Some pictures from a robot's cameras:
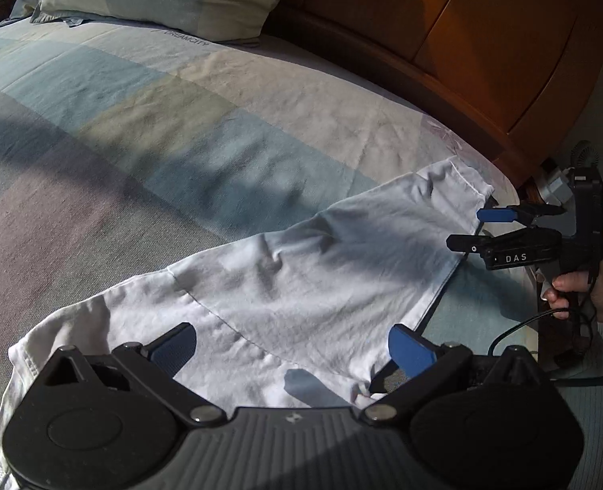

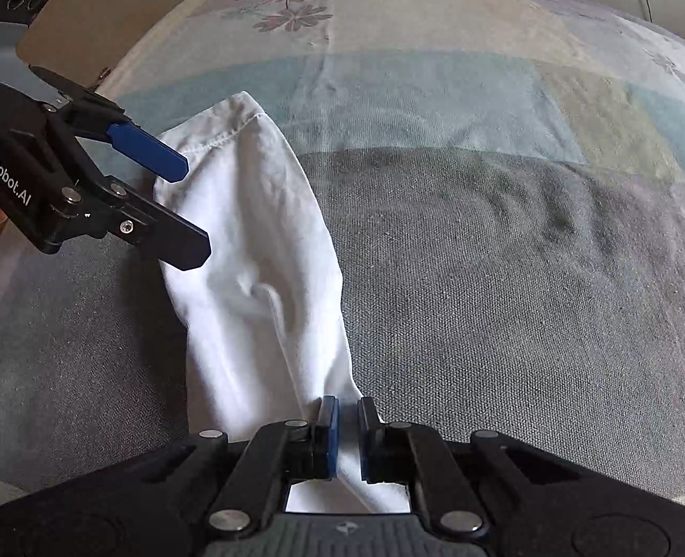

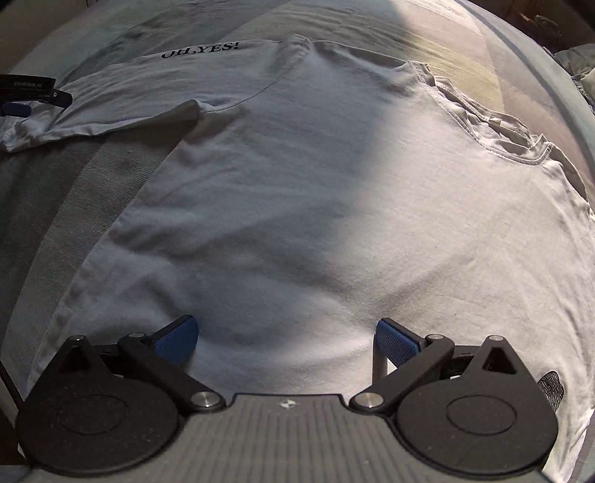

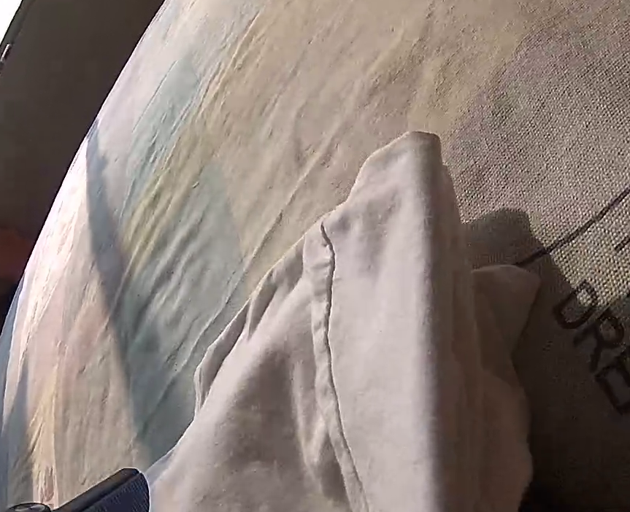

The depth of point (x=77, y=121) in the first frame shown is 24.7 cm.
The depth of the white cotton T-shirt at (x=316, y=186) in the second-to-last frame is 17.7 cm.
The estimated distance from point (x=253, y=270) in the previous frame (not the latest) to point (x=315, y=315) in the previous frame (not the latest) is 4.3 cm.
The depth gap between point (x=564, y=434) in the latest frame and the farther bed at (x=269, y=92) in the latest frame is 25.4 cm.
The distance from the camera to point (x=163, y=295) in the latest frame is 40.4 cm.
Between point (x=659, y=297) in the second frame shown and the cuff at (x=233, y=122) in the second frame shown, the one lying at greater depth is the cuff at (x=233, y=122) in the second frame shown.
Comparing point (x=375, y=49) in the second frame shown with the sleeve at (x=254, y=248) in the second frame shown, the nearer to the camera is the sleeve at (x=254, y=248) in the second frame shown.
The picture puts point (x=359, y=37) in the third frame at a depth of 26.2 cm.
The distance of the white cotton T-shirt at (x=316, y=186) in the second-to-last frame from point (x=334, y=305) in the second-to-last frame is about 7.8 cm.
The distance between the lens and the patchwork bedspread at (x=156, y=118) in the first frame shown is 28.7 cm.
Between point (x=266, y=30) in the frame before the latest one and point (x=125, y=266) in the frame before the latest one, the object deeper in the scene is point (x=266, y=30) in the frame before the latest one.
